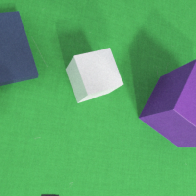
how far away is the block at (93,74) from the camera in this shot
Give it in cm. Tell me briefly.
The block at (93,74) sits 15.2 centimeters from the camera.

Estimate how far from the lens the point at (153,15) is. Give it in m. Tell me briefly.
Relative to the camera, the point at (153,15) sits at a depth of 0.219 meters.

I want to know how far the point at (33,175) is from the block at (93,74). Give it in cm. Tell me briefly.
The real-world distance between the point at (33,175) and the block at (93,74) is approximately 8.1 centimeters.

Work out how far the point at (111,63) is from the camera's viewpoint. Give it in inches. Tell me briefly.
Along the camera's viewing axis, the point at (111,63) is 6.2 inches out.

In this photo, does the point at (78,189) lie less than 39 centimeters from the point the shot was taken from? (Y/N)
Y

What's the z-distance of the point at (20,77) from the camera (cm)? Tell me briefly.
The point at (20,77) has a depth from the camera of 15.6 centimeters.

